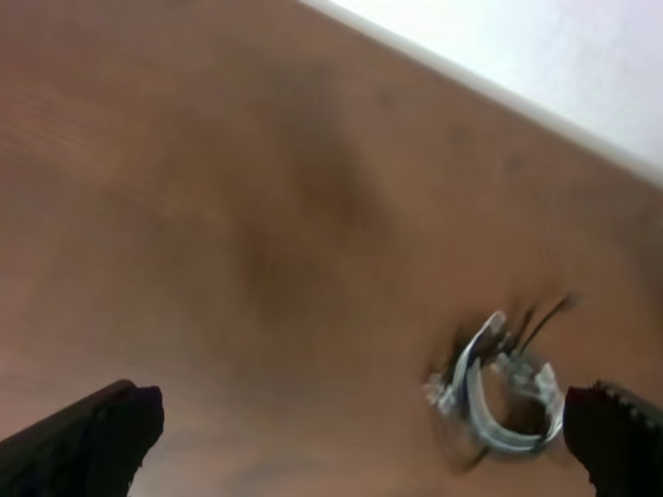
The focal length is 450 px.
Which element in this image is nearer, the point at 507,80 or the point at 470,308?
the point at 470,308

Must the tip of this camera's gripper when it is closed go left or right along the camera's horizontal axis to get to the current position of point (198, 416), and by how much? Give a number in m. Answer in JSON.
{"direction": "left", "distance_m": 0.126}

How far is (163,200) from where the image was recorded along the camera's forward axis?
0.47 metres

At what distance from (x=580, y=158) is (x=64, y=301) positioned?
69.5cm

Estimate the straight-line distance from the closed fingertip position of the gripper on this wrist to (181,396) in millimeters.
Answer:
366

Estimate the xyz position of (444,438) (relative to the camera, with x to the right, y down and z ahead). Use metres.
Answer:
(0.120, 0.202, 0.467)

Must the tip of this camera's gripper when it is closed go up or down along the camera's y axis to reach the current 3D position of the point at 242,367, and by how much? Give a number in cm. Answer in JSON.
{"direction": "down", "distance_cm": 8.1}

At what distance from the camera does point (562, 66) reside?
569 mm

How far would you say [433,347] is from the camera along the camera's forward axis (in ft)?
1.63

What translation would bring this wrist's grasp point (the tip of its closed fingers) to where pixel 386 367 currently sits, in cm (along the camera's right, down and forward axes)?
(5.2, 9.4, 38.0)

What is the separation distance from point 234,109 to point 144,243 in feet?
0.61

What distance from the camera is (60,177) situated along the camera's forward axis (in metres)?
0.45

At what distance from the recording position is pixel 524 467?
0.48 metres

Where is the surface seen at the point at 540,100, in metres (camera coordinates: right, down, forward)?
(0.304, -0.215, 0.626)

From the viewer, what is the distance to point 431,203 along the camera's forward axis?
1.837 feet

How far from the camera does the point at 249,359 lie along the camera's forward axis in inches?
17.42

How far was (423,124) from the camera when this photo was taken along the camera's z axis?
59.8 cm

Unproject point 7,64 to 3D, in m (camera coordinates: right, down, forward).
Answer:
(-0.325, -0.186, 0.474)

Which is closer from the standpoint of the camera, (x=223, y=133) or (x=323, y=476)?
(x=323, y=476)

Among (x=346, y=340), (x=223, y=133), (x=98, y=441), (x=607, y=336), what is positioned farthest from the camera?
(x=607, y=336)

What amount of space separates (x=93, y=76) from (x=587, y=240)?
0.65 m

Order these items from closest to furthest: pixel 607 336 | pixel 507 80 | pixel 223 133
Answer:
pixel 223 133, pixel 607 336, pixel 507 80

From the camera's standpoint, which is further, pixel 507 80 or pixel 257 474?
pixel 507 80

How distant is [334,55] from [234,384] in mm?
427

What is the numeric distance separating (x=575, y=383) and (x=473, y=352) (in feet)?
0.48

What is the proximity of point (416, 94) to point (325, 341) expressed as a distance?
1.190ft

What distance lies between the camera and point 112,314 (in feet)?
1.39
